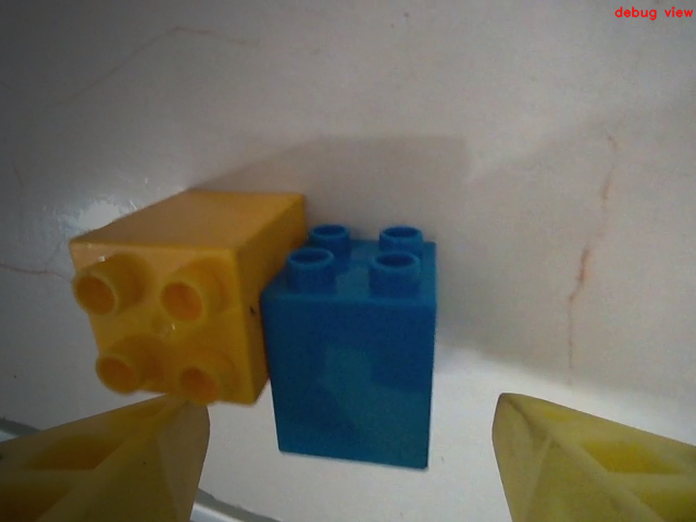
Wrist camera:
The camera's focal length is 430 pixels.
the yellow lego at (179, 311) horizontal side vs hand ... Left.
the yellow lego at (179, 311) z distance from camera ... 7.2 cm.
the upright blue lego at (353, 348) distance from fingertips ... 2.4 cm.
